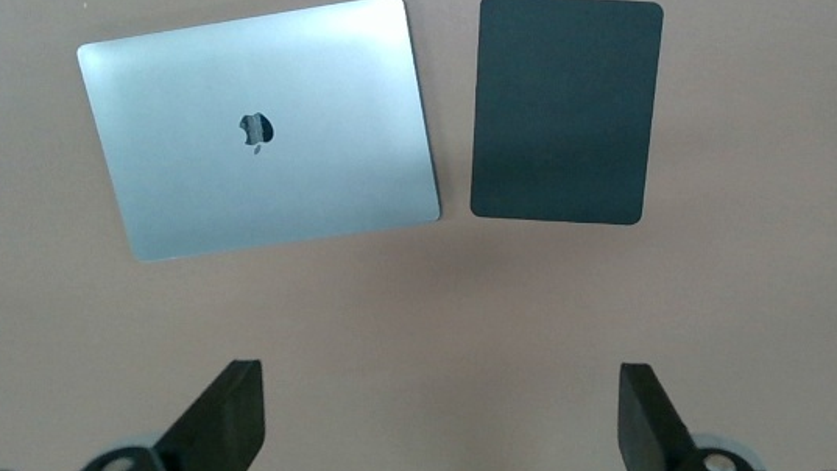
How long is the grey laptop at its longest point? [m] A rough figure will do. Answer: 0.30
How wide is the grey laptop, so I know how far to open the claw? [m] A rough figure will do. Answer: 0.21
